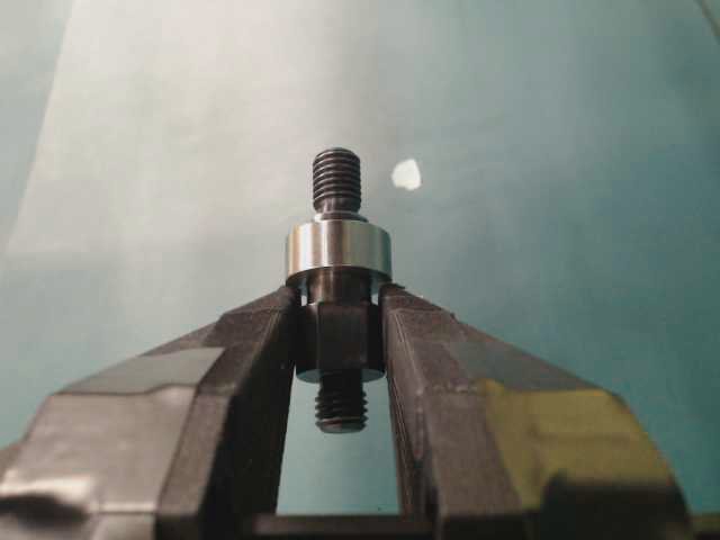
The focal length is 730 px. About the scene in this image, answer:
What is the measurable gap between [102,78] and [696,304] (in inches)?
11.17

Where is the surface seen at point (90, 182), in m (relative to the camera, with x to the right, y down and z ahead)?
(-0.115, -0.043, 0.319)

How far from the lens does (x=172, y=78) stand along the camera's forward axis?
0.35 m

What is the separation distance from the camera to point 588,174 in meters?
0.28

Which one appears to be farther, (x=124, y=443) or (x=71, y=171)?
(x=71, y=171)

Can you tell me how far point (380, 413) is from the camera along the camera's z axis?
23.9 cm

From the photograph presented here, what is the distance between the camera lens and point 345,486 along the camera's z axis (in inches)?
9.01

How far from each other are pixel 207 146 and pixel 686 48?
0.21 meters

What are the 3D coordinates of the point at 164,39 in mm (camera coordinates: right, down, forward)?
(-95, -120, 366)

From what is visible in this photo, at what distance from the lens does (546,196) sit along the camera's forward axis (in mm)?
276

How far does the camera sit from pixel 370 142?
306mm

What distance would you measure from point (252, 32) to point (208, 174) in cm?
9.2

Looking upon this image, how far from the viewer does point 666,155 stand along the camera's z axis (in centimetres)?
27.7

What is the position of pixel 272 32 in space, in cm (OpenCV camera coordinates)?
(-4.0, -12.1, 35.5)

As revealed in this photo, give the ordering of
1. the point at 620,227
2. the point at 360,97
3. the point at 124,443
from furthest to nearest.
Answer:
the point at 360,97, the point at 620,227, the point at 124,443

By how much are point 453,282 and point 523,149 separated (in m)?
0.07

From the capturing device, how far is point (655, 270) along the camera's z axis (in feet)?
0.83

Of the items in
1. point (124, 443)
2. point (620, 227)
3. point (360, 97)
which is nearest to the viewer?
point (124, 443)

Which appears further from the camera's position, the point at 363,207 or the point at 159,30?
the point at 159,30

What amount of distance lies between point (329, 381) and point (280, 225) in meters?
0.14

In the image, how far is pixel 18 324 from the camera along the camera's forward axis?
28.2 cm
